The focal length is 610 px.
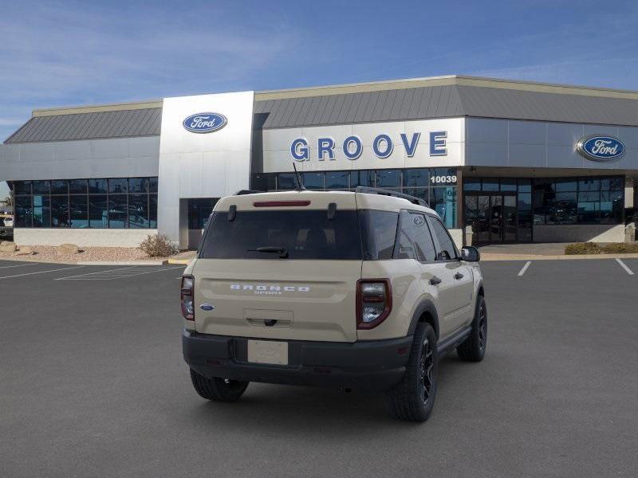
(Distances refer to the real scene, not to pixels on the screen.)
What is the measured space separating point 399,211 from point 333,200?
0.79 meters

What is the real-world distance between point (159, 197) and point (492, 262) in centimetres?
1619

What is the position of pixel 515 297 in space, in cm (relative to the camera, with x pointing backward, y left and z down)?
(-1241, -399, 119)

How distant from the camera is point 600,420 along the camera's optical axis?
15.9 feet

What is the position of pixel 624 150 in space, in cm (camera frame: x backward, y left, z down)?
(-2750, -1374, -396)

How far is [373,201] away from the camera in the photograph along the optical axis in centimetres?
475

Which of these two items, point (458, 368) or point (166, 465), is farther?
point (458, 368)

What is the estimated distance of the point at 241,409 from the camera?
5.24m

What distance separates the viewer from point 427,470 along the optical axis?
3902mm

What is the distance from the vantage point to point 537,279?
15945 mm

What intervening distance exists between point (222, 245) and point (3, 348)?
15.4ft

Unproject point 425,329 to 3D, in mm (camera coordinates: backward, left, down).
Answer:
(-4852, -844, 717)

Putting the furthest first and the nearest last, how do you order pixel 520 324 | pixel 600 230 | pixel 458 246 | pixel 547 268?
pixel 600 230, pixel 458 246, pixel 547 268, pixel 520 324

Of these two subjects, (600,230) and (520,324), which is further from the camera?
(600,230)

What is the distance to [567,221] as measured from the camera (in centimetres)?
3216

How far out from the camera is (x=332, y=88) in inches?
1141

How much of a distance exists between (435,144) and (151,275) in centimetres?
1353

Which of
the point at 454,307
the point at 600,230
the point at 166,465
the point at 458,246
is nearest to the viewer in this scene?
the point at 166,465

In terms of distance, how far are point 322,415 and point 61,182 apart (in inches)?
1241

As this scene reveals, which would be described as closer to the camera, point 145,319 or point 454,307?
point 454,307

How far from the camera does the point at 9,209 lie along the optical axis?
6981 cm

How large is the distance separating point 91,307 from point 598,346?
875cm

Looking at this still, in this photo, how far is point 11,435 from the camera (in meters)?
4.61
